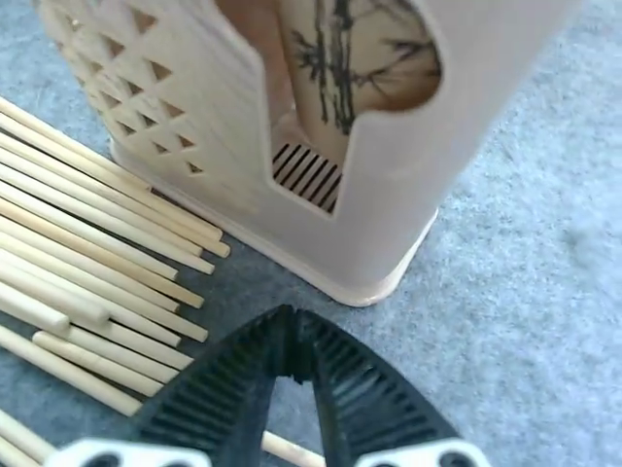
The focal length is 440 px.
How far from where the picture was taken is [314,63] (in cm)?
9.0

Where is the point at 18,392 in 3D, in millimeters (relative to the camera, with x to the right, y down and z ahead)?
(-103, 54, 149)

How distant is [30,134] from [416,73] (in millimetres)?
183

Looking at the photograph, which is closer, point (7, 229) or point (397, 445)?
point (397, 445)

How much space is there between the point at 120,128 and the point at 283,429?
0.124 m

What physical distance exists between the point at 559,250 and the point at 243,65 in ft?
0.532

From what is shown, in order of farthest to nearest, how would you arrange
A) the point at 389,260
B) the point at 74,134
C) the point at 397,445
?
1. the point at 74,134
2. the point at 389,260
3. the point at 397,445

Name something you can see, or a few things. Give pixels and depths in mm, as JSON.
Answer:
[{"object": "cup", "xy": [360, 50], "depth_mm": 80}]

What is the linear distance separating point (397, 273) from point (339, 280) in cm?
2.6

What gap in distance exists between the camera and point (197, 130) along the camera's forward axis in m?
0.131

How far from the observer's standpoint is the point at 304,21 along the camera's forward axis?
0.082m

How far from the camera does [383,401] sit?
0.090 m

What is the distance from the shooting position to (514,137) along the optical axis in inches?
8.65

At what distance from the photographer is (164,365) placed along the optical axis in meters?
0.156

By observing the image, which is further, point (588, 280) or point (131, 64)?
point (588, 280)

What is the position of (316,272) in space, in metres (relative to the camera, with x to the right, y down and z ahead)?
(-0.002, 0.015, 0.172)

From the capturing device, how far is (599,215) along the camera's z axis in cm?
20.3

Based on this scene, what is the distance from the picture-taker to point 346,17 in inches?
2.97
